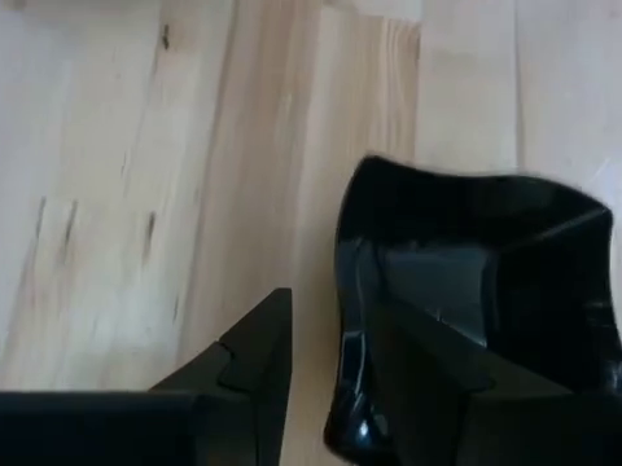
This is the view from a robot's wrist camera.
**Say the depth of pixel (170, 122).**
I'd say 15.1 cm.

**What's the camera depth reading for pixel (533, 61)?**
It's about 18.6 cm away.

**How far do you reckon the square plate at (476, 311) is from pixel (22, 190)?**
The distance is about 15.9 cm.

**Has the square plate at (476, 311) got more than 30 cm of space between it and the camera? Return a boolean.**
False

**What's farther from the viewpoint: pixel (22, 190) or pixel (397, 128)?**
My answer is pixel (397, 128).

**Pixel (149, 300) is how far from the camera?**
13.7 cm from the camera.

**Distance of pixel (162, 42) from the lens?**
Its depth is about 15.7 cm.

